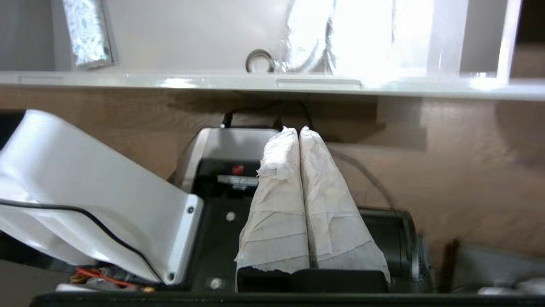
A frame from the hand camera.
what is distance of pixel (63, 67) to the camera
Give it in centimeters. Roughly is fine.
80 centimeters
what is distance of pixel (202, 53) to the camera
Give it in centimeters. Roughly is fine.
66 centimeters
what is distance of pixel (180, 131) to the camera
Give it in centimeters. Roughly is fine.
117 centimeters
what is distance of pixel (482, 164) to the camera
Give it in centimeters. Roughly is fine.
88 centimeters
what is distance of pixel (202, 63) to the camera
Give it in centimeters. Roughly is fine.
67 centimeters
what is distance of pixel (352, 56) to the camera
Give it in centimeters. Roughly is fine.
51 centimeters
